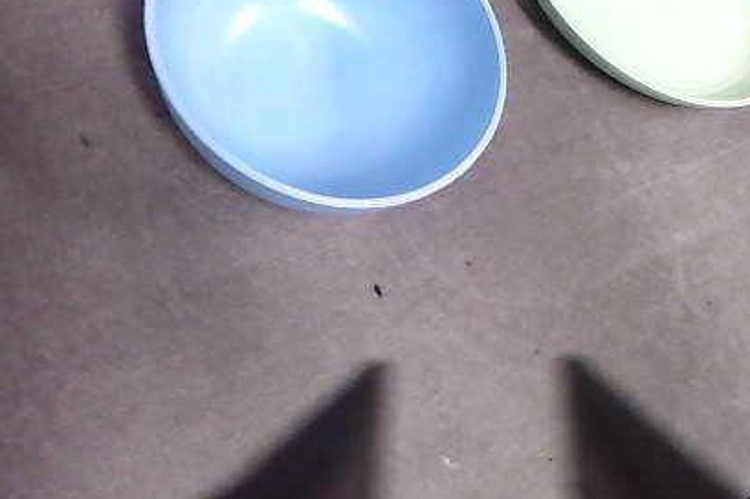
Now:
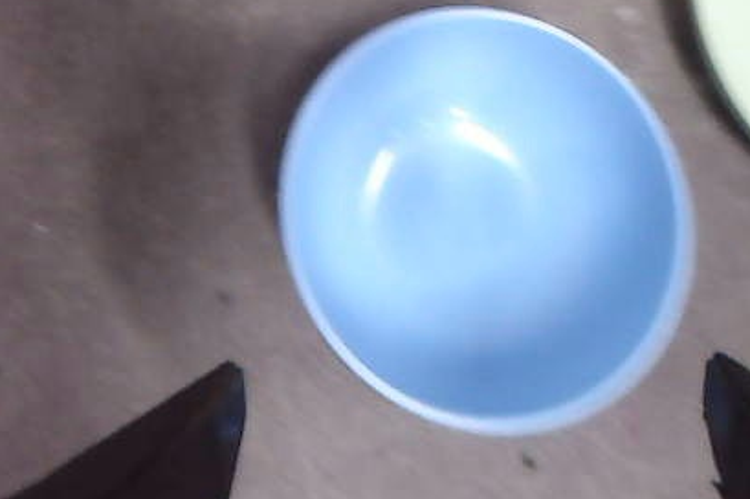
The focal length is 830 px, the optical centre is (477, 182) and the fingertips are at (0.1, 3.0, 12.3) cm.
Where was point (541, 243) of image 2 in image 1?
[382, 95]
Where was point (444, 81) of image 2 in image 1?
out of view
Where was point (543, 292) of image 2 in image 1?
[382, 127]
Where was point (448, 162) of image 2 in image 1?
[297, 25]
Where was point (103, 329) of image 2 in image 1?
out of view
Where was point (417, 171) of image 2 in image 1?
[269, 30]
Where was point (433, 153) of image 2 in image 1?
[284, 17]
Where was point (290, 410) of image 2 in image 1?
[154, 241]
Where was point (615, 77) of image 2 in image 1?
out of view
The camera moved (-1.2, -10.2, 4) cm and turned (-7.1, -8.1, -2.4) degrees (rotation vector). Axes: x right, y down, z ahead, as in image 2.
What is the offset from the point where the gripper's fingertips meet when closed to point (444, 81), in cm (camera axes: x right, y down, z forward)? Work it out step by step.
In image 1: out of view, so can't triangulate
Depth ≈ 30.2 cm
Right of the camera = (x − centre x) × depth / focal length = (444 − 477) × 30.2 / 830 = -1.2 cm
Down from the camera = (y − centre y) × depth / focal length = (81 − 182) × 30.2 / 830 = -3.7 cm
From the fingertips = (right, down, depth) − fingertips = (-1.2, -3.7, 30.2) − (0.1, 3.0, 12.3) = (-1.3, -6.7, 17.9) cm
Between the fingers? no
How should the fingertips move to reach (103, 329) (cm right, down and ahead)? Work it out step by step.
In image 1: out of view, so can't triangulate
Depth ≈ 27.9 cm
Right of the camera = (x − centre x) × depth / focal length = (103 − 477) × 27.9 / 830 = -12.6 cm
Down from the camera = (y − centre y) × depth / focal length = (329 − 182) × 27.9 / 830 = 4.9 cm
From the fingertips = (right, down, depth) − fingertips = (-12.6, 4.9, 27.9) − (0.1, 3.0, 12.3) = (-12.7, 1.9, 15.6) cm
Between the fingers? no
